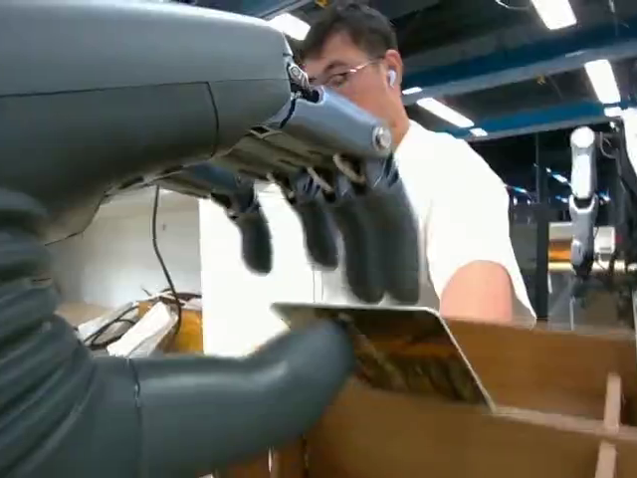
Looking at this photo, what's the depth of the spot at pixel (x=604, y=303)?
Depth: 1.72 metres.

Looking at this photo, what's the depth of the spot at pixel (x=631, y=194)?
Depth: 1.65 metres.

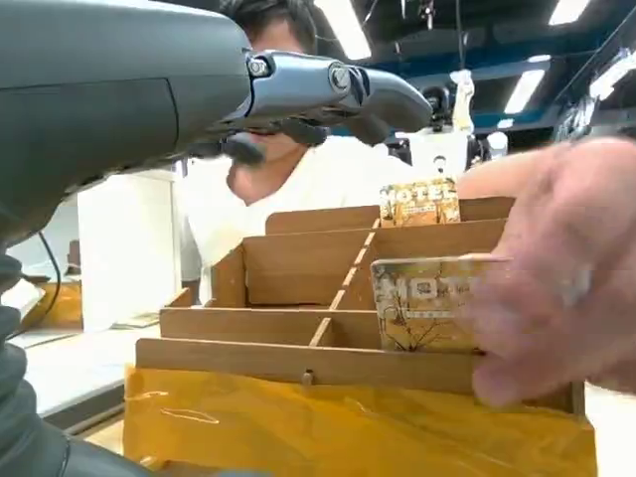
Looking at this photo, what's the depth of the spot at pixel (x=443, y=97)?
Depth: 2.23 metres.

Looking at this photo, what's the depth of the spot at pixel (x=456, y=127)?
Depth: 2.09 metres.

